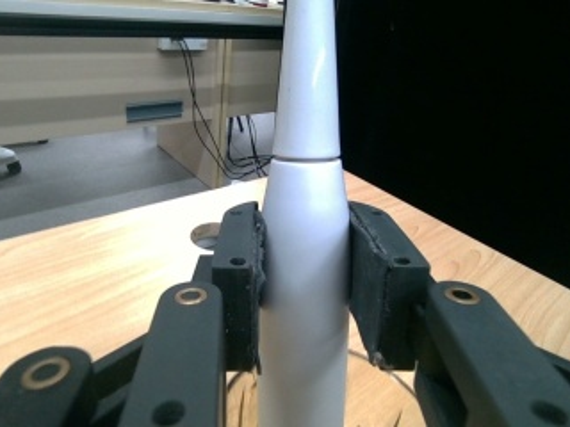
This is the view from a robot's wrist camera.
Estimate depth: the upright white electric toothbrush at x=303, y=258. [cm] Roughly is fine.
10 cm.
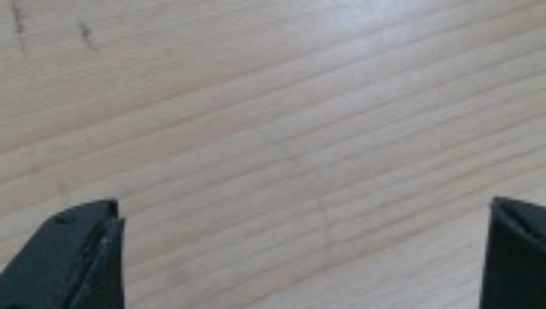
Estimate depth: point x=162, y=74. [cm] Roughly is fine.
21 cm.
